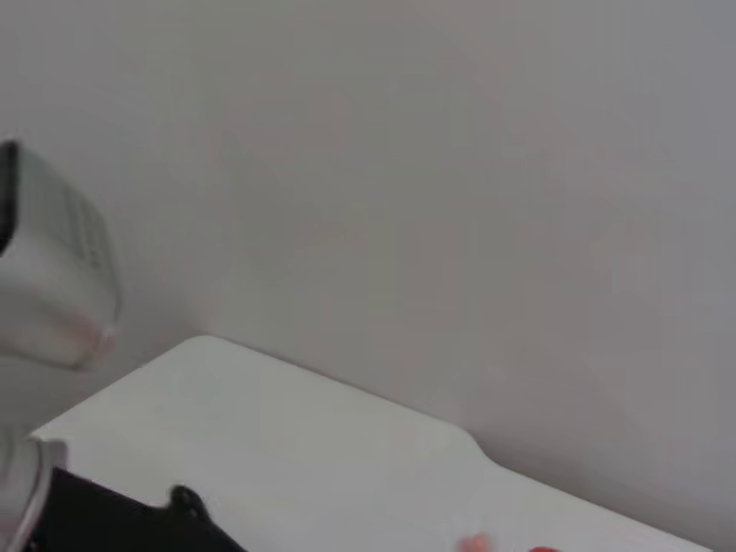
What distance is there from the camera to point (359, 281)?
0.609 metres

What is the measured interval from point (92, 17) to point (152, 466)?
417 mm

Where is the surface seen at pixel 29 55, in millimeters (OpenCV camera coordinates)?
(-366, -234, 742)

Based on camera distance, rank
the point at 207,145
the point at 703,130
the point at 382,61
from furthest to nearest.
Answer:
1. the point at 207,145
2. the point at 382,61
3. the point at 703,130

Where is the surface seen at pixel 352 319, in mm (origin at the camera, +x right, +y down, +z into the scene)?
(-21, 38, 639)

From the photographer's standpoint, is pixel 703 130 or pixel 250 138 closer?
pixel 703 130

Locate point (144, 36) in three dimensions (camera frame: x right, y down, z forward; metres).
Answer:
(-0.208, -0.217, 0.631)

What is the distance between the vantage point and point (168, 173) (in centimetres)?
70.1

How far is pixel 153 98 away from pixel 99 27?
82mm

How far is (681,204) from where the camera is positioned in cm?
39.9

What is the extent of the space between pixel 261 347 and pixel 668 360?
439mm

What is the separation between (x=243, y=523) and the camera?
1.793 ft

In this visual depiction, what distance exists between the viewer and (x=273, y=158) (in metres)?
0.605

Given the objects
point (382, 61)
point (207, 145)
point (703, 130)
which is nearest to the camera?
point (703, 130)

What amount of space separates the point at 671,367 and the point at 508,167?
0.167m

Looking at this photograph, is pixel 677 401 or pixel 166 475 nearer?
pixel 677 401

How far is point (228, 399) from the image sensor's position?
2.289 feet

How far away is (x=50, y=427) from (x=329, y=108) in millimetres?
428

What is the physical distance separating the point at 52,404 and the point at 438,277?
71.3 centimetres

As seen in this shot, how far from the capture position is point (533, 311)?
50.6 centimetres

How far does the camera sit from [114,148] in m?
0.732

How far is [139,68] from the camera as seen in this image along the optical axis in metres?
0.655

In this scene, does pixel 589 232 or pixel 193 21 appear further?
pixel 193 21
